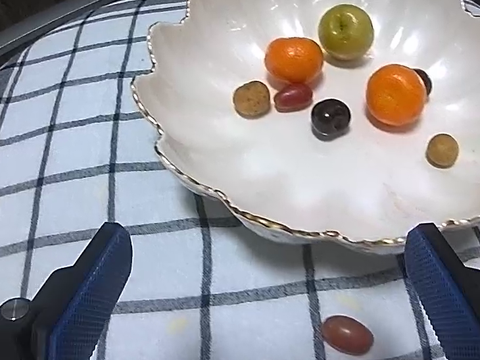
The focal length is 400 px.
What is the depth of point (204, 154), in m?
0.263
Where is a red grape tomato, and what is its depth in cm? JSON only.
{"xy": [292, 97], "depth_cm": 30.4}
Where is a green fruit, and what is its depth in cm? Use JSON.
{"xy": [345, 31], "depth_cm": 32.1}
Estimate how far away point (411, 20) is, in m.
0.346
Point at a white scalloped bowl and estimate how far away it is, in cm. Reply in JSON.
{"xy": [470, 66], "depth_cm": 30.5}
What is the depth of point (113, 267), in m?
0.096
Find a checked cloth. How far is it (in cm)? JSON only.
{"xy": [141, 199], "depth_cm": 26.5}
